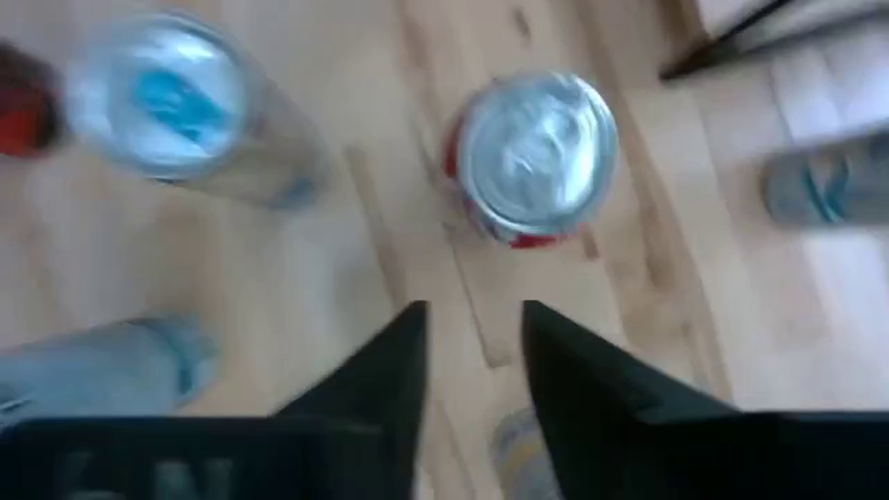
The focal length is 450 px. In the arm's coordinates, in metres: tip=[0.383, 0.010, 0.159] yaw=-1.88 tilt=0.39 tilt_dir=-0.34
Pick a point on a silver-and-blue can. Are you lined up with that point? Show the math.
Silver-and-blue can: pixel (188, 103)
Going straight down, the gripper lands at: (455, 287)
Error right in the picture ≈ -0.090 m
Error up in the picture ≈ 0.064 m
Picture right, in the arm's axes = (cos(yaw), sin(yaw)) = (cos(-1.88), sin(-1.88)) = (-0.304, -0.953)
Picture up, in the arm's axes = (-sin(yaw), cos(yaw)) = (0.953, -0.304)
Move = error right * picture right + error up * picture up = -0.090 * (-0.304, -0.953) + 0.064 * (0.953, -0.304) = (0.088, 0.066) m
Target = tip + move = (0.383, 0.010) + (0.088, 0.066) = (0.471, 0.076) m
Distance to move = sqrt(0.088^2 + 0.066^2) = 0.110 m
Lined up (within 0.02 m)? 0.110 >= 0.02, so no
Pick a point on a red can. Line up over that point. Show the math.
Red can: pixel (535, 156)
Going straight down, the gripper lands at: (455, 287)
Error right in the picture ≈ 0.022 m
Error up in the picture ≈ 0.051 m
Picture right, in the arm's axes = (cos(yaw), sin(yaw)) = (cos(-1.88), sin(-1.88)) = (-0.304, -0.953)
Picture up, in the arm's axes = (-sin(yaw), cos(yaw)) = (0.953, -0.304)
Move = error right * picture right + error up * picture up = 0.022 * (-0.304, -0.953) + 0.051 * (0.953, -0.304) = (0.042, -0.036) m
Target = tip + move = (0.383, 0.010) + (0.042, -0.036) = (0.425, -0.026) m
Distance to move = sqrt(0.042^2 + (-0.036)^2) = 0.055 m
Lined up to begin with (within 0.02 m)? 0.055 >= 0.02, so no
